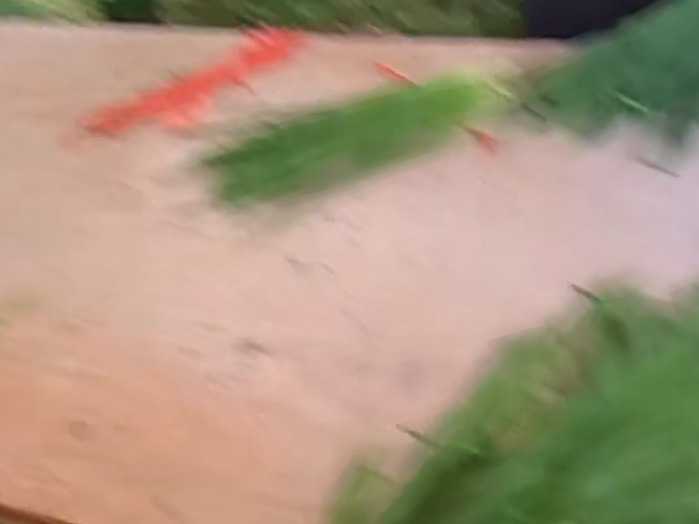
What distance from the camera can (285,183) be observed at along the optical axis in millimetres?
873

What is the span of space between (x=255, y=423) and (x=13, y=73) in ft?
2.907

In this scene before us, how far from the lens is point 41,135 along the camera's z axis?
1.123 metres

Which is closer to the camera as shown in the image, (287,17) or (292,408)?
(292,408)

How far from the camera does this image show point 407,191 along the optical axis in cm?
86.6

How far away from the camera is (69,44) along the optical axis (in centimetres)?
127.8

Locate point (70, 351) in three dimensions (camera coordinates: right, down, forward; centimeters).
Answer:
(-27.0, 8.7, 71.2)

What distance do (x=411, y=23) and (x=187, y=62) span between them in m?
0.576

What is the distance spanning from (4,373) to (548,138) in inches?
26.09

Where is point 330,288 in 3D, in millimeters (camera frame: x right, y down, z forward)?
(-19, 27, 751)

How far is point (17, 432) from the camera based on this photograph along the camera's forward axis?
637 millimetres

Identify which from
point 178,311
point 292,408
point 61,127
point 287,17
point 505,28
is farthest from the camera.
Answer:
point 287,17

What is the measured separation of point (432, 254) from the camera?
2.562ft

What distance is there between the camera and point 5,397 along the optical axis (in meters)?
0.672

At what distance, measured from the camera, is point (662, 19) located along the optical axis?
102.4 cm

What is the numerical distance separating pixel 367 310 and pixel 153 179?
36.0 centimetres

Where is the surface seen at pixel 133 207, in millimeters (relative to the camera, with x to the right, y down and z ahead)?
(-259, -66, 881)

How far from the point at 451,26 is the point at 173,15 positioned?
0.706 metres

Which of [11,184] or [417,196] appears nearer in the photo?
[417,196]

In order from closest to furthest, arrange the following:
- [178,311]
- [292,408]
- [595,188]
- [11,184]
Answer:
[292,408] → [178,311] → [595,188] → [11,184]

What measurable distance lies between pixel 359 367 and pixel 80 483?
253mm

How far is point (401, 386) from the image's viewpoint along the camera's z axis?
0.648 metres

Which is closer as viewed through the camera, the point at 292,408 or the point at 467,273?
the point at 292,408
